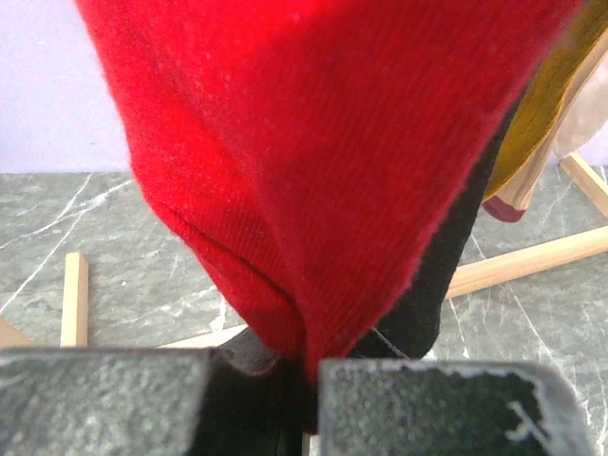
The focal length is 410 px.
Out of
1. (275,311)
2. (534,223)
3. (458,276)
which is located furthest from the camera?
(534,223)

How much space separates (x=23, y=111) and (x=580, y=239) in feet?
1.958

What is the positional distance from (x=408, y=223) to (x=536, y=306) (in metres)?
0.408

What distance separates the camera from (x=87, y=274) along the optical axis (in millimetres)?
417

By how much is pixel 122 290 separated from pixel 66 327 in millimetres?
60

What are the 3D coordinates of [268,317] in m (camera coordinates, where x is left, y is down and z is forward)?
(0.007, 0.018, 0.084)

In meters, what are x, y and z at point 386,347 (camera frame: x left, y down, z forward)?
(-0.017, 0.024, 0.081)

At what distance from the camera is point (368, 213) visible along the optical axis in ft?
0.216

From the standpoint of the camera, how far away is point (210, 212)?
0.080m

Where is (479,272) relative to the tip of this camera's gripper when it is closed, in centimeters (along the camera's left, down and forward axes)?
(-15.9, 2.3, 22.4)

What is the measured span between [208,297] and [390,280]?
0.353 metres

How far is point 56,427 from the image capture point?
0.106 feet

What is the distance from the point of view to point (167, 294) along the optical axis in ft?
1.328

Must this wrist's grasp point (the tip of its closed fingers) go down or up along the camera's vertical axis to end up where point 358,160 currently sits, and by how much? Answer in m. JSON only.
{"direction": "up", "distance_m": 0.029}

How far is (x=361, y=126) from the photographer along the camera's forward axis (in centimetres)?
5.9

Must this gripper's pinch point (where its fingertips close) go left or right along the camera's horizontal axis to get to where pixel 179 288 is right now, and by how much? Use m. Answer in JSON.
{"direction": "left", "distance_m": 0.127}

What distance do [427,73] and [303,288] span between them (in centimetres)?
4.3

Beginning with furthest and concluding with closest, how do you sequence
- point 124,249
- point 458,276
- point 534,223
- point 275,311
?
1. point 534,223
2. point 124,249
3. point 458,276
4. point 275,311

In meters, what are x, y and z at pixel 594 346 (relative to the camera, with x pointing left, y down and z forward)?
(-0.282, 0.115, 0.372)

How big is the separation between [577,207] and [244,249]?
0.537 meters

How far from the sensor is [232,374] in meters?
0.042

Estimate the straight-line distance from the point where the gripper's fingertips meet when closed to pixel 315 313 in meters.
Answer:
0.072

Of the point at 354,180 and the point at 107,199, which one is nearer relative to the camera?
the point at 354,180

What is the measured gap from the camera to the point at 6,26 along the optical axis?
0.390 m

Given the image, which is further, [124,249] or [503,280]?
[124,249]

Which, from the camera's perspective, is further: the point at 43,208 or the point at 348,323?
the point at 43,208

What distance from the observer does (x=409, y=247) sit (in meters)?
0.067
